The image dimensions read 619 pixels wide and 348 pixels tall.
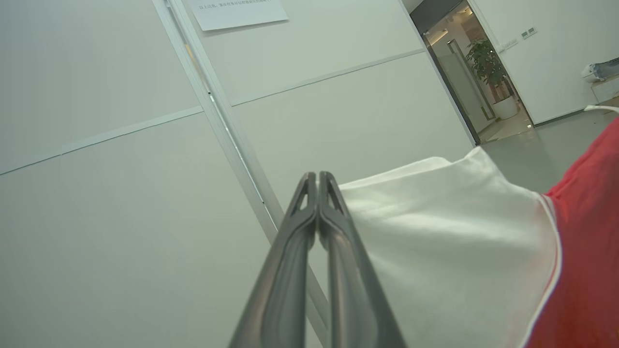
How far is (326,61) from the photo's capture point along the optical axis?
30.88 inches

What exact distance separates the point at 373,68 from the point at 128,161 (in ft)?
2.649

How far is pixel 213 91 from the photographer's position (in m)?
0.628

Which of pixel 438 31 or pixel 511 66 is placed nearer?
pixel 511 66

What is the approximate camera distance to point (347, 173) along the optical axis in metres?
0.787

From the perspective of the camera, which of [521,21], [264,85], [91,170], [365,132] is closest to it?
[91,170]

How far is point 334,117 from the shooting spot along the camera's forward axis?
780mm

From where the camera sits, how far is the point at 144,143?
1.785 feet

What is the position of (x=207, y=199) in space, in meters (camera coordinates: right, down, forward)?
(-0.255, 0.082, 0.587)

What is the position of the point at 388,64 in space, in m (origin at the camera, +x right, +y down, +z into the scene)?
(0.297, -0.388, 0.892)

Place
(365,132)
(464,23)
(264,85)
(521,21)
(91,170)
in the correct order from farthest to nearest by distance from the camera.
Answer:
(464,23) > (521,21) > (365,132) > (264,85) > (91,170)

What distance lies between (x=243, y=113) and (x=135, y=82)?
0.256 metres

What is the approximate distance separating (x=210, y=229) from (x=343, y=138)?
48.8cm

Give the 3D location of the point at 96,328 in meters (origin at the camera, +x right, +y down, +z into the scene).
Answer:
(-0.428, 0.326, 0.445)

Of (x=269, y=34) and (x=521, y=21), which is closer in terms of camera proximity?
(x=269, y=34)

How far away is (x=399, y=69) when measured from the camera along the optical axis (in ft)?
2.985

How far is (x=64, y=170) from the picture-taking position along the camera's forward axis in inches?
18.71

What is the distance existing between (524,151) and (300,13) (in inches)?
128.02

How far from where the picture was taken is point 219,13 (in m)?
0.656

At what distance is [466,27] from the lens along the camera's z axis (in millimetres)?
3559

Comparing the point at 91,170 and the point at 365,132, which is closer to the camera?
the point at 91,170

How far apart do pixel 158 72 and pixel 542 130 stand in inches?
167.54

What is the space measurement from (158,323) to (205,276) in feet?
0.417
